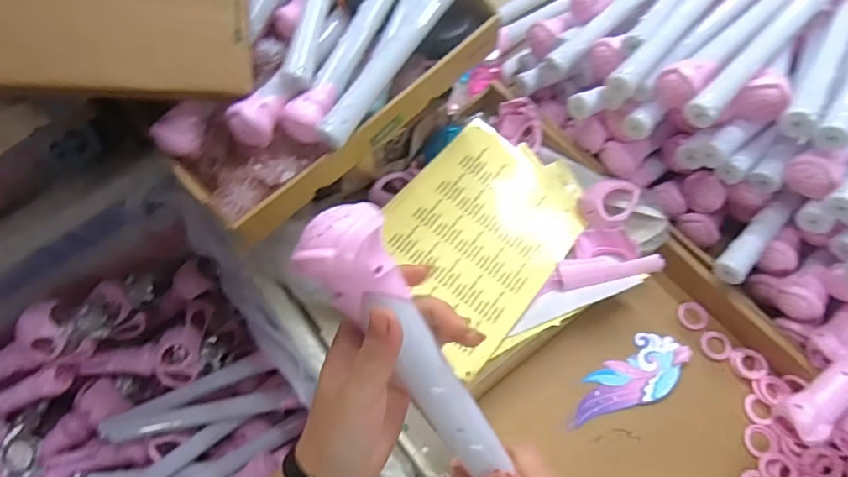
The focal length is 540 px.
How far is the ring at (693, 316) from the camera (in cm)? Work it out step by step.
Edge pixels: (677, 316), (710, 316)
Actual size ≈ 4.3 cm
Apparent size = 710 - 677 = 33 px
Depth = focal length · actual size / apparent size = 540 · 4.3 / 33 = 70.4 cm
